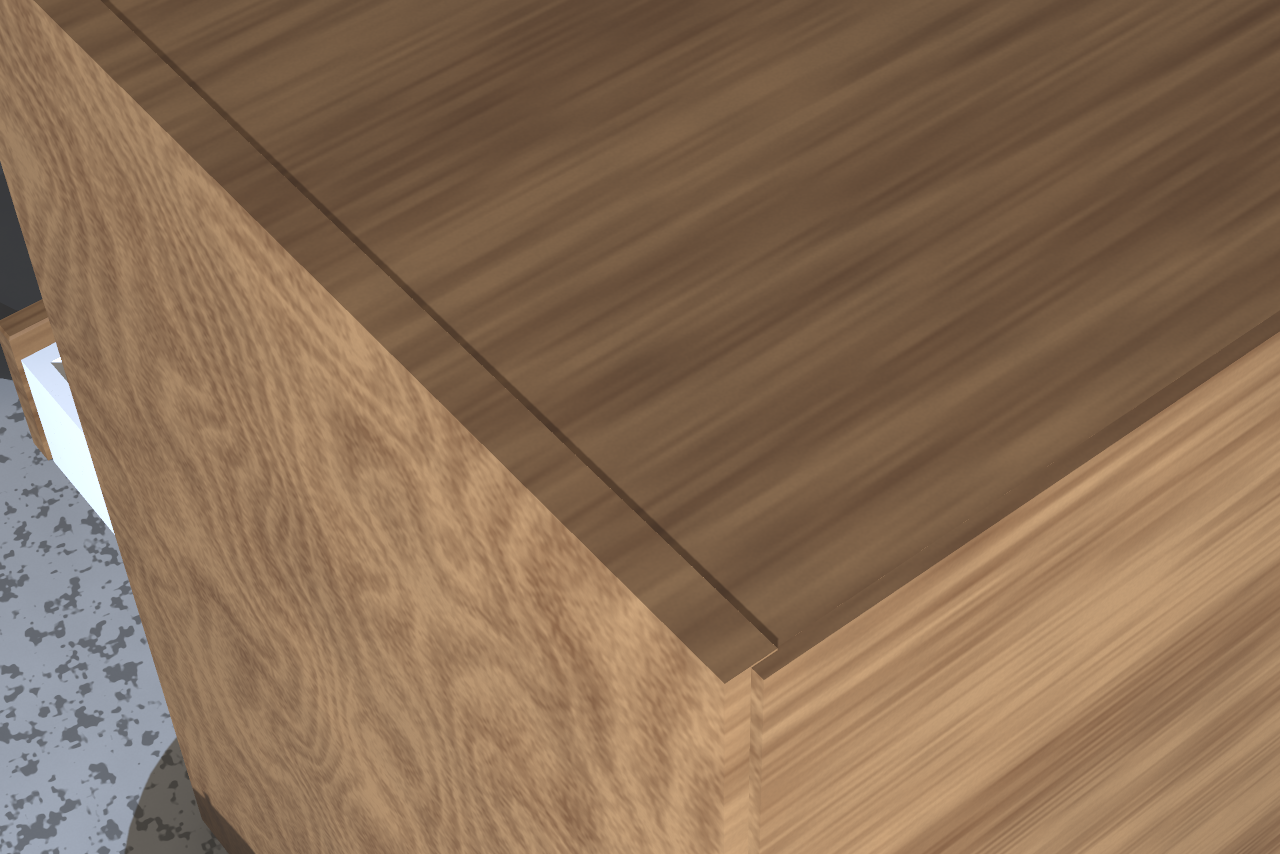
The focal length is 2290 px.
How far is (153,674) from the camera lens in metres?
0.944

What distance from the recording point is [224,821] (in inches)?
33.83

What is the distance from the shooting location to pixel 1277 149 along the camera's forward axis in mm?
496

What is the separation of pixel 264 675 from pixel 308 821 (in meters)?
0.073

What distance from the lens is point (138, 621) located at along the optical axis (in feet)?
3.158

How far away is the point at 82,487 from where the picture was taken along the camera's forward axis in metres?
0.875

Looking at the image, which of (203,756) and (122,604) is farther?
(122,604)

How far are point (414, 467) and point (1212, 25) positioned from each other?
21.0 centimetres

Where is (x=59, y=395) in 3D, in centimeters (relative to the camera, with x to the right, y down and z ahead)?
(-21.3, -1.2, 84.0)

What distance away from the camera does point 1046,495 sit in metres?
0.434

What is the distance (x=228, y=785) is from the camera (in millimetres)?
819

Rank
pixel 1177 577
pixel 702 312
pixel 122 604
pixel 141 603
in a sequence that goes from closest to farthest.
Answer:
pixel 702 312 → pixel 1177 577 → pixel 141 603 → pixel 122 604

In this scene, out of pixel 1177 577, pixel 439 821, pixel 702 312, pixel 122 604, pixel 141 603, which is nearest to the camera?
pixel 702 312

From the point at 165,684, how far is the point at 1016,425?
460mm

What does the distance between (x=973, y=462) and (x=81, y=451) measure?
489 mm

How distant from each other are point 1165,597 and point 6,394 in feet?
2.249

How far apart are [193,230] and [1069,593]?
215mm

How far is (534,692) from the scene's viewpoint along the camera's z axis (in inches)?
19.32

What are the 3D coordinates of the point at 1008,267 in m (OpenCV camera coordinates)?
(0.076, -0.033, 0.473)

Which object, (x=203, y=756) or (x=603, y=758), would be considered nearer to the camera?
(x=603, y=758)

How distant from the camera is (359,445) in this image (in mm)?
506

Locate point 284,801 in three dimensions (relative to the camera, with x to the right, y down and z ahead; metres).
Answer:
(-0.117, 0.124, 0.754)
